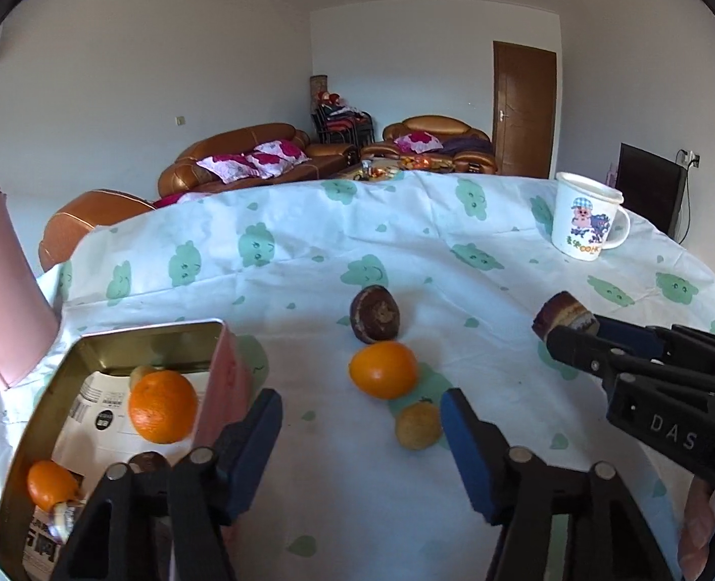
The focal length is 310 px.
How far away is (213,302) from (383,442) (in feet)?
0.682

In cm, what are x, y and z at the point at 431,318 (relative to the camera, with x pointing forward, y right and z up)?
(24.0, 5.8, -2.2)

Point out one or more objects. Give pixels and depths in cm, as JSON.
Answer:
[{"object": "dark brown fruit", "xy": [375, 313], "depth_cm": 21.3}, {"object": "worktop", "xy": [420, 232], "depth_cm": 36.9}, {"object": "small yellowish fruit", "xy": [418, 425], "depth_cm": 14.2}]

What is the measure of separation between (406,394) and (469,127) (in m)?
4.015

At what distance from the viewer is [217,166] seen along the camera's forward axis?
2.125 meters

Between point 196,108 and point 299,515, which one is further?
point 196,108

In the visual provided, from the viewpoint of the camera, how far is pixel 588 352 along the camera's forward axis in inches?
4.47

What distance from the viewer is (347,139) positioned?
3.712m

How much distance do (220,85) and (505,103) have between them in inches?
137.34

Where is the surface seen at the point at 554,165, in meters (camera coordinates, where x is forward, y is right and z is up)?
(3.440, 2.735, 1.823)

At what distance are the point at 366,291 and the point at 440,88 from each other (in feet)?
14.265

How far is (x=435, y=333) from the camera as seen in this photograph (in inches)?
8.85

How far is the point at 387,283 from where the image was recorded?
286mm

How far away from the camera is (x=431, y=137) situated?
320.9 centimetres

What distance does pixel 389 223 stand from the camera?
0.366m

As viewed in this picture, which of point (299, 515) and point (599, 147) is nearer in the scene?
point (299, 515)

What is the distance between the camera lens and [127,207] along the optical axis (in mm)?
949
